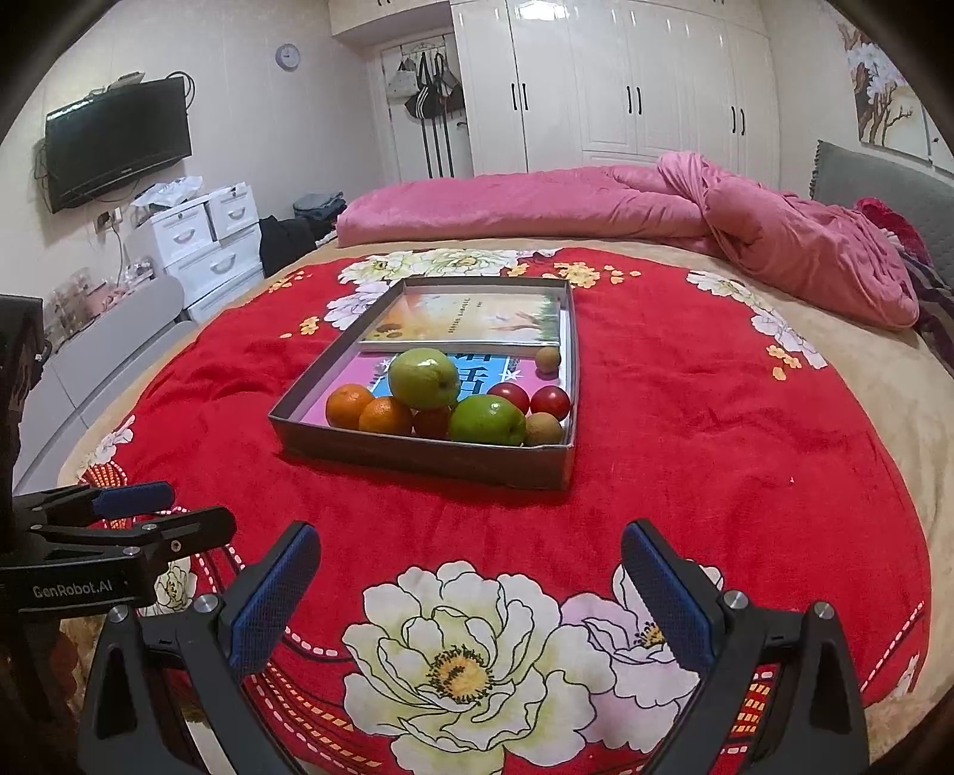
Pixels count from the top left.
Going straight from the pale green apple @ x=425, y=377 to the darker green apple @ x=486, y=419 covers 4.6 cm.
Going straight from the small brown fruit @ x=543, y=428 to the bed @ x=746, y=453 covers 15.8 cm.
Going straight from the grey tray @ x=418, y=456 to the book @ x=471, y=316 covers 22.4 cm.
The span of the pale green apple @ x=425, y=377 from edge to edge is 4.6 cm.
